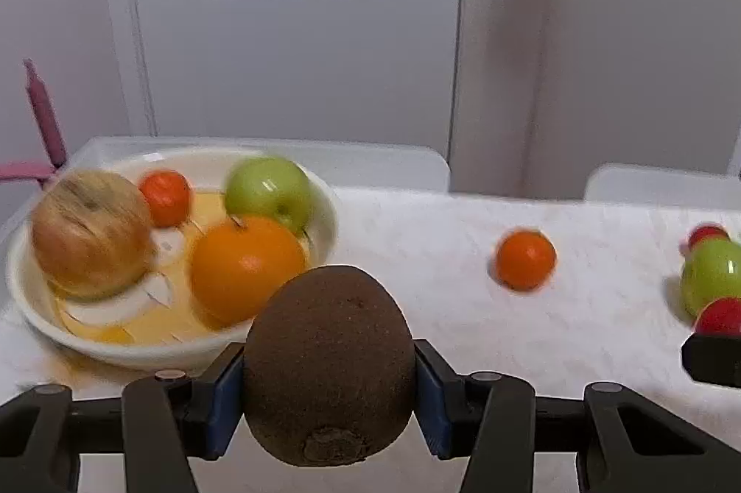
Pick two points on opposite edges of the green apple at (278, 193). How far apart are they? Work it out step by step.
Actual size ~ 5.5 cm
Edge pixels: (226, 178), (315, 205)
Size in pixels = sqrt((315 - 226)**2 + (205 - 178)**2) = 93 px
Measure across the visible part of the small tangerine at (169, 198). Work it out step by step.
Actual size ~ 3.9 cm
Edge pixels: (158, 170), (180, 225)
Size in pixels = sqrt((180 - 158)**2 + (225 - 170)**2) = 59 px
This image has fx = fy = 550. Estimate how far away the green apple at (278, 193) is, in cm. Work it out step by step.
Depth = focal length * actual size / size in pixels = 550 * 5.5 / 93 = 32.5 cm
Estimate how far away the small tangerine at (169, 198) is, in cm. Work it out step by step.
Depth = focal length * actual size / size in pixels = 550 * 3.9 / 59 = 36.4 cm
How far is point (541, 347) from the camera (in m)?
0.273
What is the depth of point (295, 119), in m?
1.323
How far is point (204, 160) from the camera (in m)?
0.386
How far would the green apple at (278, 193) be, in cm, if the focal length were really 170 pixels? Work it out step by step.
Depth = focal length * actual size / size in pixels = 170 * 5.5 / 93 = 10.1 cm
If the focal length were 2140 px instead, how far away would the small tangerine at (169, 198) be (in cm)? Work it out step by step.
Depth = focal length * actual size / size in pixels = 2140 * 3.9 / 59 = 141.5 cm
